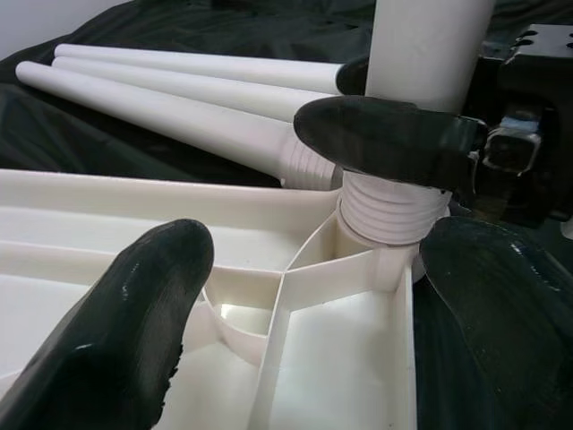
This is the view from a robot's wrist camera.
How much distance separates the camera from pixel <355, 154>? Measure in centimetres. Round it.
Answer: 14 cm.
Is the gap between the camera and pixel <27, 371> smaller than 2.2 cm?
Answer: no
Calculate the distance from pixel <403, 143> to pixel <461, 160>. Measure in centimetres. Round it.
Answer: 2 cm
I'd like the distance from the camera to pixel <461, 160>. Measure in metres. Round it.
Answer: Depth: 0.11 m.
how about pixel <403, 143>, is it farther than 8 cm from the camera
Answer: yes
